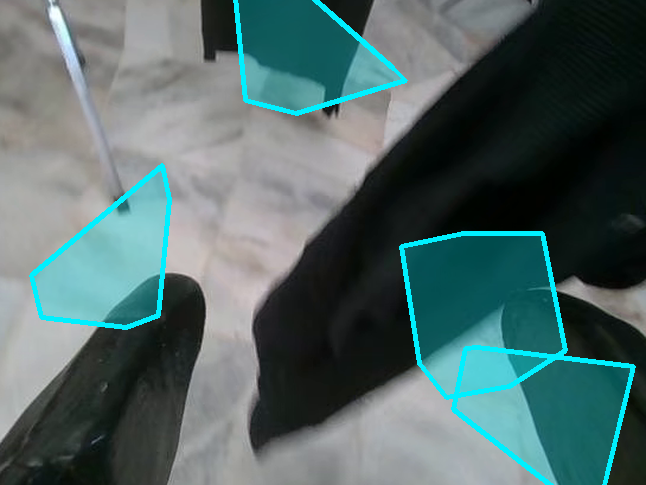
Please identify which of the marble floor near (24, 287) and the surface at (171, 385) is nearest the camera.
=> the surface at (171, 385)
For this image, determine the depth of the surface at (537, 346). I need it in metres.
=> 0.089 meters
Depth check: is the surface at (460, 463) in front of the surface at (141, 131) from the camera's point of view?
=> yes
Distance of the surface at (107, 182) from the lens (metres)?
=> 0.917 meters
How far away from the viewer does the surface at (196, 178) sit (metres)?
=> 0.959 meters
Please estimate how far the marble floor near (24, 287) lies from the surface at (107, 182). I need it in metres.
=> 0.245 meters
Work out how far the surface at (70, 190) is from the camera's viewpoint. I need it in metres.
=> 0.894 meters
